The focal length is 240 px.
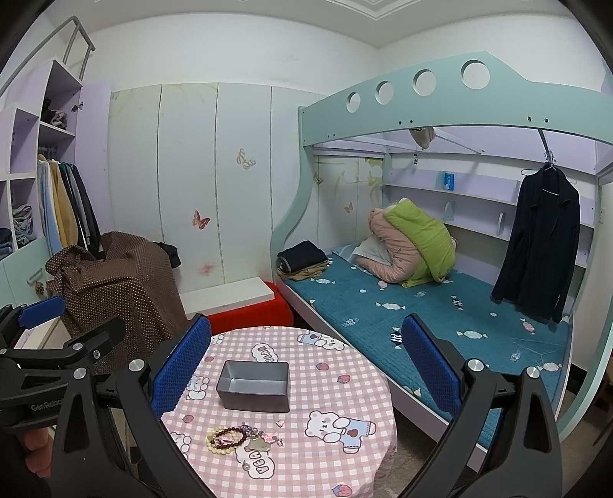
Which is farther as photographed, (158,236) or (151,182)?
(158,236)

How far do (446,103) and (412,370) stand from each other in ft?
3.381

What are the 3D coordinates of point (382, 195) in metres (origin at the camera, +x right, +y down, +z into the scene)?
(0.735, -0.518, 2.162)

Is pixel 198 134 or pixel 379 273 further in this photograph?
pixel 379 273

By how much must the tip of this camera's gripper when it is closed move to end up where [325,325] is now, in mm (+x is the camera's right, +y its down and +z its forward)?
(101, 366, 1081)

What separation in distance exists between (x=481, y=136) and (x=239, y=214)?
183.6 centimetres

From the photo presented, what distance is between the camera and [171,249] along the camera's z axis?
49.55 inches

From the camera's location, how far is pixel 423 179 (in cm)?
175.1

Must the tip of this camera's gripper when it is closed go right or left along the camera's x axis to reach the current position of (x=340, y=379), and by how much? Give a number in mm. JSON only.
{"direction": "right", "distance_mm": 77}

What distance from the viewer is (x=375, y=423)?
358 mm

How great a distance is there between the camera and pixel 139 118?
3.480 ft

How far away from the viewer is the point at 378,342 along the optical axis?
3.199 feet

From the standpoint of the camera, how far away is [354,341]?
1011mm

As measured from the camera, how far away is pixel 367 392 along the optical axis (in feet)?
1.446

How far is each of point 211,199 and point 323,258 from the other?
0.875 meters

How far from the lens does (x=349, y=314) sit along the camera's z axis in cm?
121.3

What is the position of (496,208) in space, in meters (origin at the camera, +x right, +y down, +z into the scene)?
(1.301, -0.279, 1.218)

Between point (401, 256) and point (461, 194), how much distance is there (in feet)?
2.177

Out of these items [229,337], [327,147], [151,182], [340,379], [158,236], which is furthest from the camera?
[327,147]

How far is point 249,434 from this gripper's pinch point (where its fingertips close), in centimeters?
39.7

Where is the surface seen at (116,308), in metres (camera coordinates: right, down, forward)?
(-0.722, 0.227, 0.666)

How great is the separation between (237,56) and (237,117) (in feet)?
1.708

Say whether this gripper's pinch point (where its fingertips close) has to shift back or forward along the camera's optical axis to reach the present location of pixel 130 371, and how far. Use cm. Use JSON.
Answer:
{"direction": "back", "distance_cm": 6.8}

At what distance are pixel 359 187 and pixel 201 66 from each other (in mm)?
1625

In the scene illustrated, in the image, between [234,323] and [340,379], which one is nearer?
[340,379]

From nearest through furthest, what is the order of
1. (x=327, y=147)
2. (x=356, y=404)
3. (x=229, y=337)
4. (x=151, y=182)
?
(x=356, y=404), (x=229, y=337), (x=151, y=182), (x=327, y=147)

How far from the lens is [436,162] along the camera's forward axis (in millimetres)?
1627
